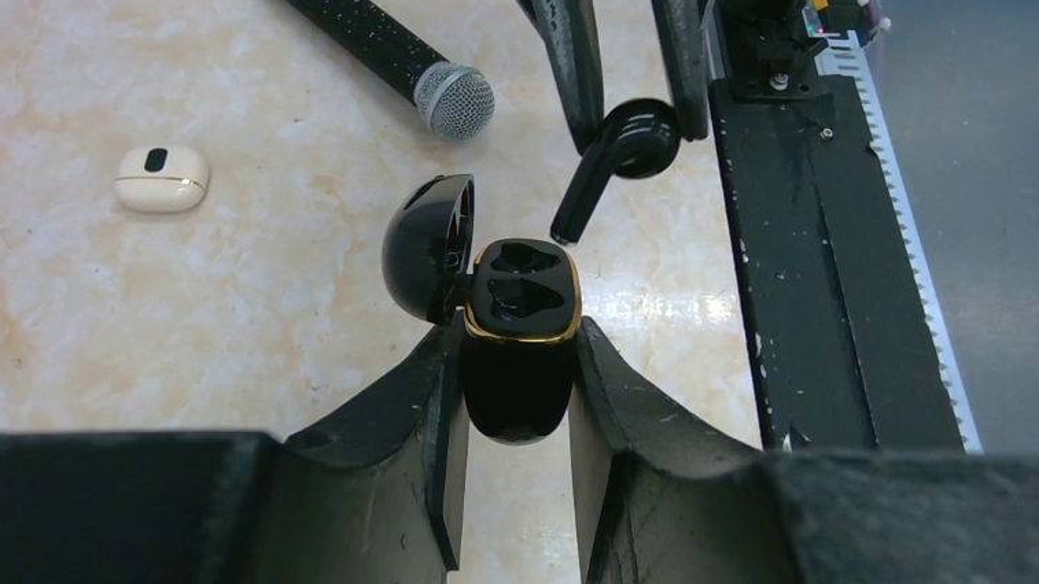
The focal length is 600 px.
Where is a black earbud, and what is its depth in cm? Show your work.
Pixel: (630, 152)
Edges: (560, 204), (673, 111)
Size in the image = √((673 - 560)² + (204 - 111)²) = 146 px
True size ≈ 2.6 cm
Distance = focal length × true size / size in the image = 600 × 2.6 / 146 = 10.7 cm
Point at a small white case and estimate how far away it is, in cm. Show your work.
Pixel: (162, 178)
Edges: (161, 148), (161, 211)
Size in the image = 211 - 148 = 63 px
True size ≈ 4.1 cm
Distance = focal length × true size / size in the image = 600 × 4.1 / 63 = 39.0 cm
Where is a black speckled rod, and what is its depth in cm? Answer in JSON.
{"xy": [343, 14], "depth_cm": 41.8}
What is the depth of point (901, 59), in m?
0.476
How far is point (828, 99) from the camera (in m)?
0.448
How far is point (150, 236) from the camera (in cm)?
37.9
